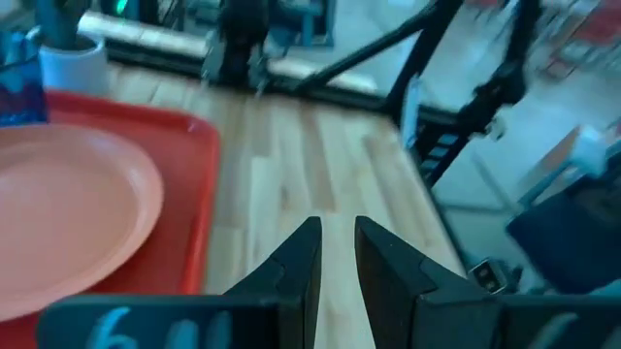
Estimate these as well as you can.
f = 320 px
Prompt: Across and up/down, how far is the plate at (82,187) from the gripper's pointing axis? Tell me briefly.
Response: Go 296 mm to the left and 89 mm down.

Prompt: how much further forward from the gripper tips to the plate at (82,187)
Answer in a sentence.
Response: Moving straight along its axis, the tool tip reaches the level of the plate at (82,187) after 262 mm.

